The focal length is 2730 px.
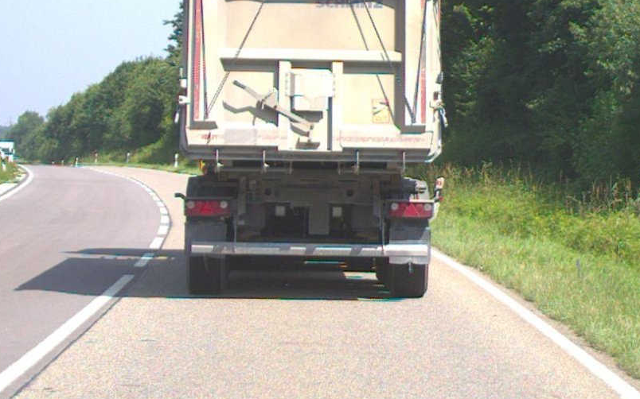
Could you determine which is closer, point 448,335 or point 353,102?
point 448,335

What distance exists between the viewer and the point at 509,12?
68.3m

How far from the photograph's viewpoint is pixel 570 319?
24.7 metres

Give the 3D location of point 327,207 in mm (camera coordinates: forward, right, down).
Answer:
(26507, 72, 72)

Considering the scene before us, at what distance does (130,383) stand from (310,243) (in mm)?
9639

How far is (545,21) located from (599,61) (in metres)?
5.16

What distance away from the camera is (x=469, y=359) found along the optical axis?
786 inches

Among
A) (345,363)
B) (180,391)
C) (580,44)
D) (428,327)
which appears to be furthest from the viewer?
(580,44)

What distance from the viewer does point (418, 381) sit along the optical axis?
59.0 ft

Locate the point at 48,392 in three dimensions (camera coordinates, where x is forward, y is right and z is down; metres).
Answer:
(16.76, -1.66, 1.18)

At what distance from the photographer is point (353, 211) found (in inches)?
1042

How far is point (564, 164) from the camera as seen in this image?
212ft

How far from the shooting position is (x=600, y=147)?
196 ft

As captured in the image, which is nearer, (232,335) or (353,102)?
(232,335)

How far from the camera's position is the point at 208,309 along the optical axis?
25.0 metres

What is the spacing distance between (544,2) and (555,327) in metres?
42.7

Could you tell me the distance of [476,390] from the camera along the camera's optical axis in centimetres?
1740

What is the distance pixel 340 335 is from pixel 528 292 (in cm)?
690

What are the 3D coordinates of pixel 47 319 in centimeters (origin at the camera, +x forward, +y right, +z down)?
(2315, -231, 101)

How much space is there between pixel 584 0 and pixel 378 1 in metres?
36.4

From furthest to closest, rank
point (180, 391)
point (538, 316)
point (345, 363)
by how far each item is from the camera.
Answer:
point (538, 316), point (345, 363), point (180, 391)

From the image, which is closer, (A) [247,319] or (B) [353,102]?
(A) [247,319]

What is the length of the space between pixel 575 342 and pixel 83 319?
14.7 feet
